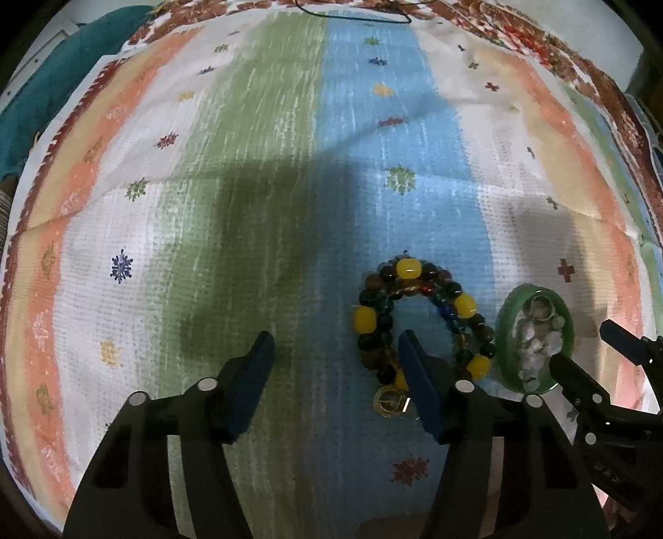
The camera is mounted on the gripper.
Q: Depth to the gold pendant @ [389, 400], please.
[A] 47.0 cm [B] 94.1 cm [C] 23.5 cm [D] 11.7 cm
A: D
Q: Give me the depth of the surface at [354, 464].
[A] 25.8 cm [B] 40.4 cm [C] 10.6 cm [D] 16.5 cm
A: C
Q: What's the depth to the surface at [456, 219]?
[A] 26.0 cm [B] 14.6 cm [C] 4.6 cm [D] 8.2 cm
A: B
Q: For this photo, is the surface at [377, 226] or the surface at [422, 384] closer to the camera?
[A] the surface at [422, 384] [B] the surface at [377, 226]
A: A
